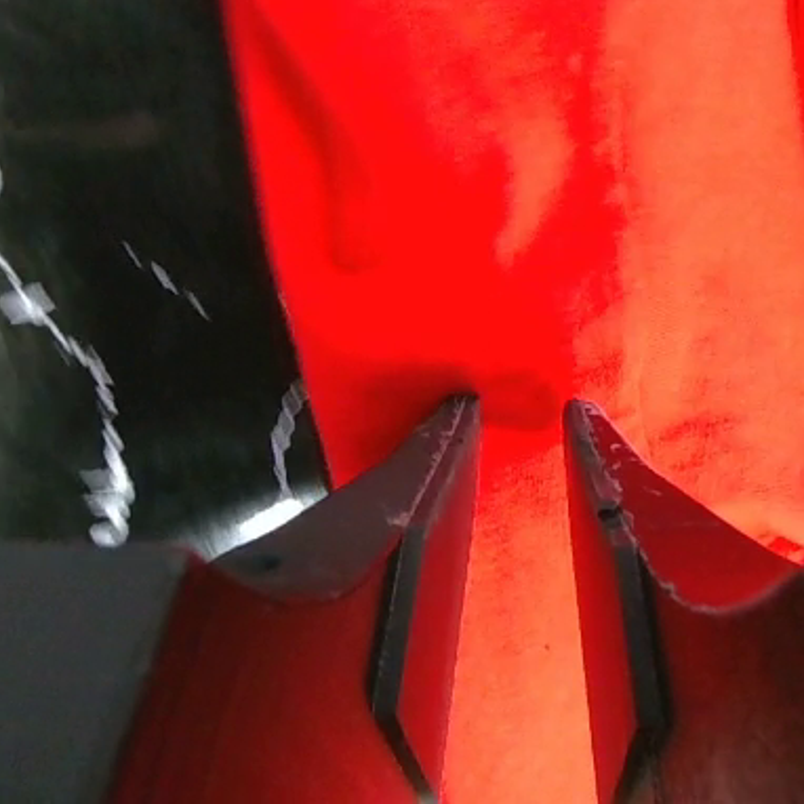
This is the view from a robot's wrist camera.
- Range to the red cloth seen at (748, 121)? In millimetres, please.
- Somewhere near 165 mm.
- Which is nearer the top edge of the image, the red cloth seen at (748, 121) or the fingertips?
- The red cloth seen at (748, 121) is nearer the top of the image than the fingertips.
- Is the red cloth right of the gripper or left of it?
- Going by the photo, right.
